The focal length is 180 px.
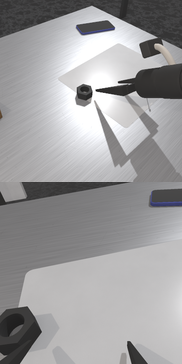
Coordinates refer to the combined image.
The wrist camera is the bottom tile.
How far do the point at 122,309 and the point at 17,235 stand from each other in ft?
0.85

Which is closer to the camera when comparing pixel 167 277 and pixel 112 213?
pixel 167 277

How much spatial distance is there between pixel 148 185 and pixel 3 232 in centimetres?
35.1

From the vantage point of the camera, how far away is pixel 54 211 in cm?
40.3

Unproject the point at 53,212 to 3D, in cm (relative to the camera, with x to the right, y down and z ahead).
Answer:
(-8.4, -13.6, 40.1)

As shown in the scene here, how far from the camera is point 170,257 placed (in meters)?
0.23

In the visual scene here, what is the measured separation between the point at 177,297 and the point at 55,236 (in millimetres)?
227

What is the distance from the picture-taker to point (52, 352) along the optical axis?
0.17m

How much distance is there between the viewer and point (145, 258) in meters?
0.24

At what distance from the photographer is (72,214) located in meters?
0.38

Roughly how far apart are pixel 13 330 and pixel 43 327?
0.03 metres

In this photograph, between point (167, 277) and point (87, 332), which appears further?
point (167, 277)

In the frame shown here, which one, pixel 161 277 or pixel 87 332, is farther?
pixel 161 277

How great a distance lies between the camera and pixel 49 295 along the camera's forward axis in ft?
0.71

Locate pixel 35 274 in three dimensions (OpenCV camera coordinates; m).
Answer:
(-0.077, 0.003, 0.250)

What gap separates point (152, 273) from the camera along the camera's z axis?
0.21m

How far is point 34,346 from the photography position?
0.17 metres

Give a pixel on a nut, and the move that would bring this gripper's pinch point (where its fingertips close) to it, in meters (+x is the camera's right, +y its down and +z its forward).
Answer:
(9, 325), offset (-0.073, -0.007, 0.031)
